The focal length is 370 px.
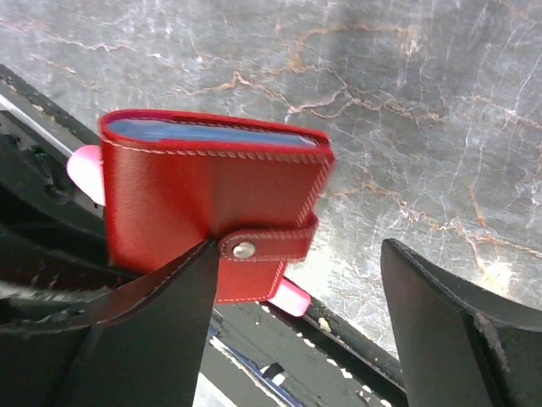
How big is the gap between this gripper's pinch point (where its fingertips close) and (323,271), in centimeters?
10.0

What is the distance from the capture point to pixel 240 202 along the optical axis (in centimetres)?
13.2

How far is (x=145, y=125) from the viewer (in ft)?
0.376

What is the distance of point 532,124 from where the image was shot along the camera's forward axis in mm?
155

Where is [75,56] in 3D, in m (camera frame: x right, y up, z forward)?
(-0.173, 0.131, 0.341)

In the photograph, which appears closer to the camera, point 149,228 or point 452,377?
point 452,377

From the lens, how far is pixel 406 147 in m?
0.191

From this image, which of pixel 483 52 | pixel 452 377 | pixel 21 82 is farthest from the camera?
pixel 21 82

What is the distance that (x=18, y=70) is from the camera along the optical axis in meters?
0.406

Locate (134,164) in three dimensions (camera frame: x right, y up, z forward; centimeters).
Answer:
(-4.0, 1.1, 11.2)

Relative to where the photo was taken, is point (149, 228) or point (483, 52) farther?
point (483, 52)

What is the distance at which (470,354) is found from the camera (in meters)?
0.067

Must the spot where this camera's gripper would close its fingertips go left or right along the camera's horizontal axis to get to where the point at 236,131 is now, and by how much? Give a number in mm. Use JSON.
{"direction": "left", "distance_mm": 23}

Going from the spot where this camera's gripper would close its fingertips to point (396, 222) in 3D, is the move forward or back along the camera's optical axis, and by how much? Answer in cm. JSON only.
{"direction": "forward", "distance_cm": 5.5}

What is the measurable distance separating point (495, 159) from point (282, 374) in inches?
8.72

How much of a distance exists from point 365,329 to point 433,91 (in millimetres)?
151

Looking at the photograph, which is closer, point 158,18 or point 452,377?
point 452,377

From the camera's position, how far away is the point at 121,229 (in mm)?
131

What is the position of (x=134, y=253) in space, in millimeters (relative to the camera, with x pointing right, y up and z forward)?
(-51, -19, 142)

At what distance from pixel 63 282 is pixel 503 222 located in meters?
0.190

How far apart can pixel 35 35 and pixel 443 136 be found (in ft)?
1.273

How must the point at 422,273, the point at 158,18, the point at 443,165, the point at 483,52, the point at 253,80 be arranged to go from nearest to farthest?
1. the point at 422,273
2. the point at 483,52
3. the point at 443,165
4. the point at 253,80
5. the point at 158,18

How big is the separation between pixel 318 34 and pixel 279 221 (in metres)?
0.121

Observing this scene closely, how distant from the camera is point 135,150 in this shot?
10.8cm

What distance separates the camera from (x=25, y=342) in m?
0.048

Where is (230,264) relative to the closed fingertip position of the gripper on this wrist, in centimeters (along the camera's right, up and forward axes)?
(-2.9, -0.9, 1.2)

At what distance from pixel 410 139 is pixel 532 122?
0.056 m
